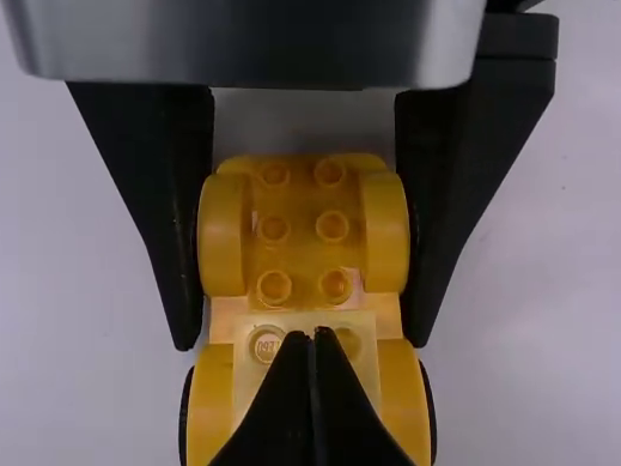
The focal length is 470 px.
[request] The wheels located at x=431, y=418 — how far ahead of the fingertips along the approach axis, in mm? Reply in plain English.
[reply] The forward distance from the fingertips along the gripper's pointing direction to the wheels located at x=431, y=418 is 7 millimeters.
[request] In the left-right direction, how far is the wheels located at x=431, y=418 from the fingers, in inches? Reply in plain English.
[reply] The left-right offset of the wheels located at x=431, y=418 with respect to the end effector is 1.2 inches right.
